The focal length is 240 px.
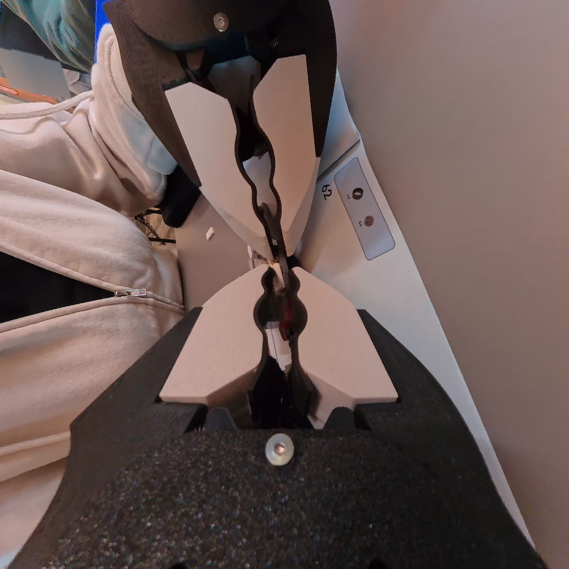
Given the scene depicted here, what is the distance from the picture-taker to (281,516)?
0.135 ft

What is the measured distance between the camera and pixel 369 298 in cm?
12.8

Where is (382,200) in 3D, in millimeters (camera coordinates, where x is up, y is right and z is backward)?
(43, 50, -122)

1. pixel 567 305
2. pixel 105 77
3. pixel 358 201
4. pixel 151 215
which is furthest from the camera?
pixel 151 215

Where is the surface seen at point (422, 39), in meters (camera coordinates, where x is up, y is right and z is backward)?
(0.110, 0.062, -0.107)

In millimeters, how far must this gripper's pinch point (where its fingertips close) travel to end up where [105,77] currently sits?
258

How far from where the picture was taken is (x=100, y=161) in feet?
0.94

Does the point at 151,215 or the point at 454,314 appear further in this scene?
the point at 151,215

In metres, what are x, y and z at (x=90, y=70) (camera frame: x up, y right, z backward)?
(0.572, -0.519, -0.637)

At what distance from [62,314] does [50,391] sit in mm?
65

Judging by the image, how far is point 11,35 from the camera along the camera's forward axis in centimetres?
69.2

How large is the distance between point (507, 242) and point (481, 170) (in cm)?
3.0

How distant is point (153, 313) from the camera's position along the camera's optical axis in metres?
0.28

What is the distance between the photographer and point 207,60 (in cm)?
10.6

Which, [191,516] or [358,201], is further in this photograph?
[358,201]

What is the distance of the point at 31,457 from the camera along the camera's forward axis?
0.626 ft

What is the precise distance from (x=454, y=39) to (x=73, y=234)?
1.073ft

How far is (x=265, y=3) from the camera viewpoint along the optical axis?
0.305 ft

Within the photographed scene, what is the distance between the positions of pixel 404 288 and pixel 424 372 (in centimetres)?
5.2

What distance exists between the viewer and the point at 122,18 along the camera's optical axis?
0.10m

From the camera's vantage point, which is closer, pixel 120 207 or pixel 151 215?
pixel 120 207

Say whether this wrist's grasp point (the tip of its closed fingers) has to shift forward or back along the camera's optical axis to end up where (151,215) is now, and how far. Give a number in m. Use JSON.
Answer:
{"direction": "forward", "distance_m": 1.665}

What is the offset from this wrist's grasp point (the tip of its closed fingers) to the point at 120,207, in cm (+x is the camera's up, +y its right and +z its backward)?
(10.5, -24.0, -20.6)

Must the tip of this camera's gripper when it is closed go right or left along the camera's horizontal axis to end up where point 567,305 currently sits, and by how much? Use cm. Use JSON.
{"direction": "right", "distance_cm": 9.1}

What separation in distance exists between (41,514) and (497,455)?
0.30 m

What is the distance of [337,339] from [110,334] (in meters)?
0.24

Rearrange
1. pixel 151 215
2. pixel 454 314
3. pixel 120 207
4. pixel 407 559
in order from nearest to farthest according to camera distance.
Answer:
pixel 407 559, pixel 454 314, pixel 120 207, pixel 151 215
